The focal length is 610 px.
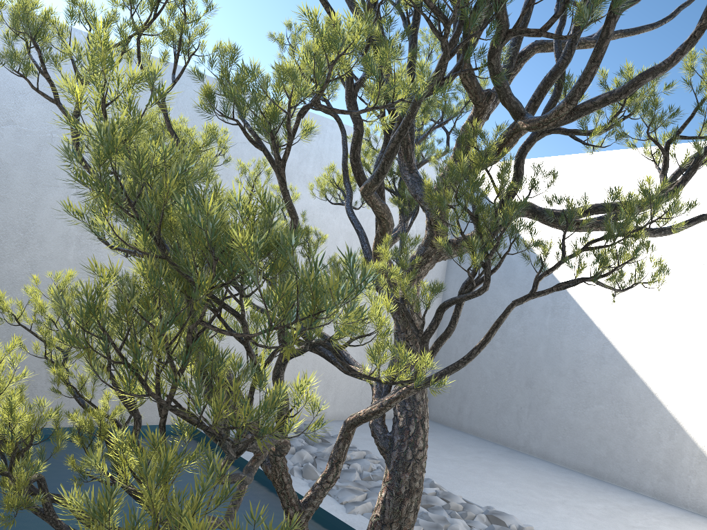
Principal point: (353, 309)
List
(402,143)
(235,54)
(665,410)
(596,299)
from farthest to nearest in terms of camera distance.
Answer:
(596,299) → (665,410) → (402,143) → (235,54)

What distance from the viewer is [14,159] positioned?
13.1 ft

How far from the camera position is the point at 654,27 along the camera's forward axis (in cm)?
214

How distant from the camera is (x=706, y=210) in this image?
458cm

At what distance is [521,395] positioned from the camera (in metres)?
5.70

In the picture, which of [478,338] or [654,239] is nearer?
[654,239]

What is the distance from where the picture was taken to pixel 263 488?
3.82 m

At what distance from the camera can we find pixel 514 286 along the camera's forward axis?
5.87m

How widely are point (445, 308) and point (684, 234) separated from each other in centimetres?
372

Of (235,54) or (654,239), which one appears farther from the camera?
(654,239)

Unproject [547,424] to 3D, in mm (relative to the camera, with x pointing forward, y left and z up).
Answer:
(5454, -1736, -1032)

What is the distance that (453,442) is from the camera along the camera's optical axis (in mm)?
5637

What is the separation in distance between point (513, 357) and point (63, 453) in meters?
3.90

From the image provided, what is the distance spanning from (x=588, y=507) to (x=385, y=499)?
2.54 metres

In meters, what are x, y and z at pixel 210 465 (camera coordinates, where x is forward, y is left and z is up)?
(0.67, 0.16, -0.17)

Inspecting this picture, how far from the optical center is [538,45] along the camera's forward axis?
2055 mm

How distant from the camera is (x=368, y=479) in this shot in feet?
13.7

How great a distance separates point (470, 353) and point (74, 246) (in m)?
3.44

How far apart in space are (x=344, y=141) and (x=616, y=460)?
12.2 ft

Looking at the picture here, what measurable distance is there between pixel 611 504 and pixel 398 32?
3796mm

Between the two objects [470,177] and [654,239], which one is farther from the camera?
[654,239]

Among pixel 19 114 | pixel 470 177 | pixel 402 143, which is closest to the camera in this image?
pixel 470 177

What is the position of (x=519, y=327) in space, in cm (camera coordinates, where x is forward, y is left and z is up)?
(578, -157, -17)
